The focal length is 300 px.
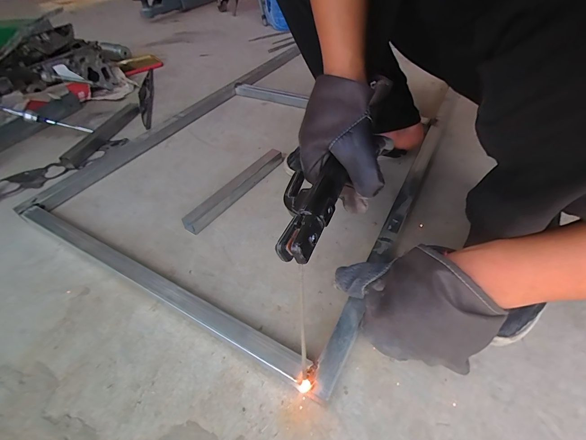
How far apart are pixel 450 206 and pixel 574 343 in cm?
23.5

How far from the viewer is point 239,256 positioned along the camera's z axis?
450mm

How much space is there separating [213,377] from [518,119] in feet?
1.17

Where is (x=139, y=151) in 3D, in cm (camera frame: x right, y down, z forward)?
(-34.4, -15.3, 66.3)

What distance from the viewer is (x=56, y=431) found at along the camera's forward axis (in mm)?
305

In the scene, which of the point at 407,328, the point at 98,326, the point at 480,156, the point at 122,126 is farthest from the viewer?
the point at 122,126

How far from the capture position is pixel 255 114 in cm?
76.3

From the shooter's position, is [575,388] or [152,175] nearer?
[575,388]

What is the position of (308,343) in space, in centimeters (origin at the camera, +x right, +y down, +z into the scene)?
(1.8, 14.7, 35.3)

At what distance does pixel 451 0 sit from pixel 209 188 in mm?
446

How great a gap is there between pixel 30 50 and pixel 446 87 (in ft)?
3.42

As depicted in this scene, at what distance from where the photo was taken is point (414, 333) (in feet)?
0.91

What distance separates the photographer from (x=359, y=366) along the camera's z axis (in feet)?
1.08

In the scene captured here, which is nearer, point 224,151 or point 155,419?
point 155,419

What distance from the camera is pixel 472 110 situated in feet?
2.37

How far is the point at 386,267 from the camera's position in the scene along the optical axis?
325mm

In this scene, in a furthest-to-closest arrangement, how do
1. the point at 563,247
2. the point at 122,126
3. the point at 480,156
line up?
the point at 122,126 > the point at 480,156 > the point at 563,247

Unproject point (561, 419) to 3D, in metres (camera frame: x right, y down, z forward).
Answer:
(0.261, 0.194, 0.288)

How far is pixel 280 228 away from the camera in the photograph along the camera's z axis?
1.613 ft

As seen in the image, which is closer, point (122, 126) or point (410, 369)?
point (410, 369)

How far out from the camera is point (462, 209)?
1.595ft

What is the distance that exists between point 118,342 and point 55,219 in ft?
0.96

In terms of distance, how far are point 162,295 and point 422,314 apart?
298 mm
